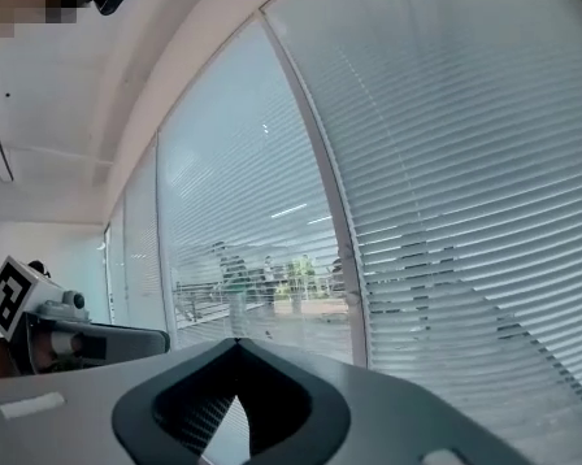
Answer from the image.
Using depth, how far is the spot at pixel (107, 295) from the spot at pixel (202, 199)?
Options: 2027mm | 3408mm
3408mm
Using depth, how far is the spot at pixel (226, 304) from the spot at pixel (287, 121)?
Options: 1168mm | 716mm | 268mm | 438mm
716mm
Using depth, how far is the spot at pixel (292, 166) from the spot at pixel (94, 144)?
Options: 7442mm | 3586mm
3586mm
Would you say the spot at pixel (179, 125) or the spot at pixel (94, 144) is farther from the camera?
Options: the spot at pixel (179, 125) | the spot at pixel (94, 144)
the spot at pixel (94, 144)
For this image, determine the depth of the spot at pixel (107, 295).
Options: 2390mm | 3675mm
2390mm
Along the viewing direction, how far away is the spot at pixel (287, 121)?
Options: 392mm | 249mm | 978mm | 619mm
619mm
